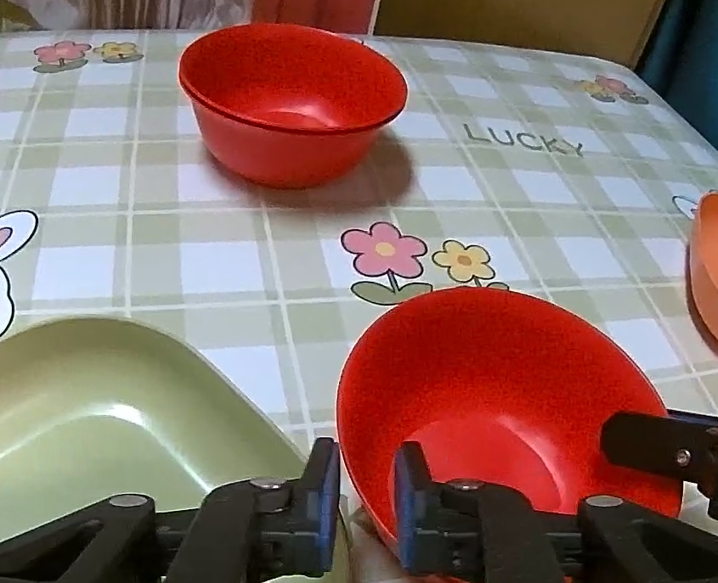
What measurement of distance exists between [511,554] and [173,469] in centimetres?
14.5

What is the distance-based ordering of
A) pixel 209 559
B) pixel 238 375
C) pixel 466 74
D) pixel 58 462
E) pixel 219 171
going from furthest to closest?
pixel 466 74
pixel 219 171
pixel 238 375
pixel 58 462
pixel 209 559

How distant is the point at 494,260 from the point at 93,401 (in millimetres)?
205

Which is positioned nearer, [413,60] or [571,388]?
[571,388]

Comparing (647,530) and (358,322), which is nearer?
(647,530)

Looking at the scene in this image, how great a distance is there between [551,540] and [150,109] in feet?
1.081

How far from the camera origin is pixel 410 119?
1.298 ft

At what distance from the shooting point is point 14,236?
0.259 m

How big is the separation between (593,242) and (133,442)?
0.879 ft

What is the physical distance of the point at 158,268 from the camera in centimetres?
26.6

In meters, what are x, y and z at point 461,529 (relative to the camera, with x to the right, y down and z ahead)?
(0.016, 0.038, 0.098)

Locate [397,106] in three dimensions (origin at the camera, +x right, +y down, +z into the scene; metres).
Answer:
(0.018, -0.087, 0.295)

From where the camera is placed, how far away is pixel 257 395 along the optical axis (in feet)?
0.767

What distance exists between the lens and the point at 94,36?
41.0 cm

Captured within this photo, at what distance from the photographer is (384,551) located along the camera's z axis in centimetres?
19.4

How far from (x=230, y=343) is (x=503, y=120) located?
0.265m

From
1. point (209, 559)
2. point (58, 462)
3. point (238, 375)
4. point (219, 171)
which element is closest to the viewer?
point (209, 559)

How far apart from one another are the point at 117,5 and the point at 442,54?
0.264m

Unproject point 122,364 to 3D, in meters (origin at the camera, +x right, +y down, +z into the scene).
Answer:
(-0.080, 0.025, 0.208)

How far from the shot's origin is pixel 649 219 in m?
0.381

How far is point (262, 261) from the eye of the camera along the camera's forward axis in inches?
11.16

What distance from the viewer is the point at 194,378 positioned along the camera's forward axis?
0.673ft

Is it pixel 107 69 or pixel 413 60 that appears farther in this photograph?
pixel 413 60
